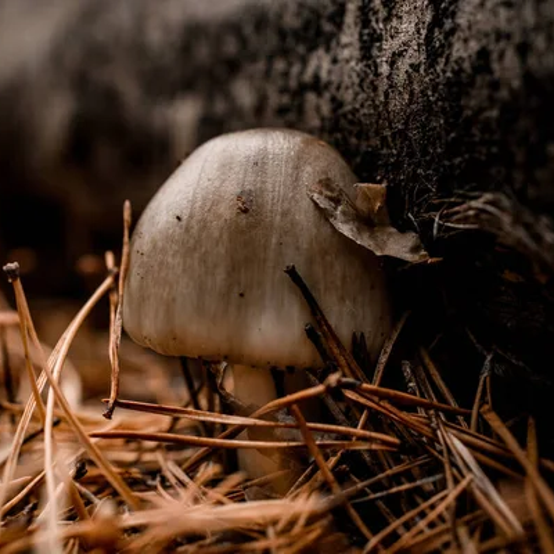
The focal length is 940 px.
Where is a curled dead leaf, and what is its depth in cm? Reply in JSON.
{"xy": [366, 220], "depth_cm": 18.6}
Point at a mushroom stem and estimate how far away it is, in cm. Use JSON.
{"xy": [256, 396], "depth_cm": 20.1}
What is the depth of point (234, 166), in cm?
18.6
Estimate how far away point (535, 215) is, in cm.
16.5
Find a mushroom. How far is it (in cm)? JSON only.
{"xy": [248, 256], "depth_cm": 17.8}
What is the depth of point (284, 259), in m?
0.178
